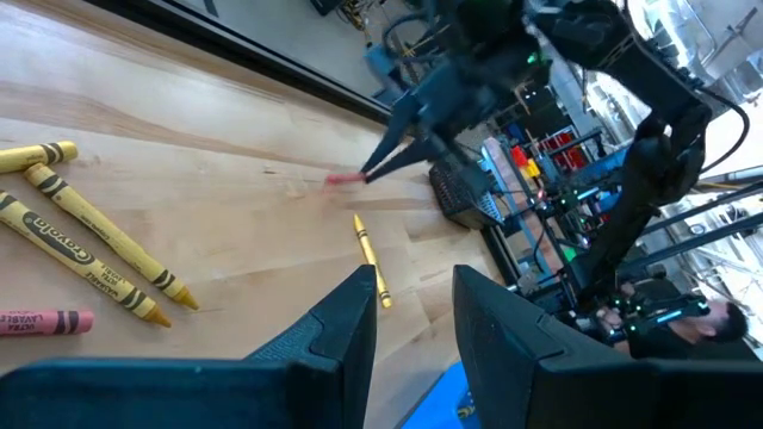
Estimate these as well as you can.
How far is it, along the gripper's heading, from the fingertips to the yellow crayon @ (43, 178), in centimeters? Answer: Around 6.3 centimeters to go.
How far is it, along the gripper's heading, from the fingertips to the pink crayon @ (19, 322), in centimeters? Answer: Around 1.8 centimeters to go.
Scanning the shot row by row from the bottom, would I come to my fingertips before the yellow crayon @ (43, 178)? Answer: Yes.
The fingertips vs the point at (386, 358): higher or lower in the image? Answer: In the image, the fingertips appear higher than the point at (386, 358).
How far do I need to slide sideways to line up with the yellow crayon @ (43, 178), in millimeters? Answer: Estimate: 157 millimeters to the left.
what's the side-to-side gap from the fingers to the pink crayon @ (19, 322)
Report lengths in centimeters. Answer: 14.0 centimeters to the left to line up with the pink crayon @ (19, 322).
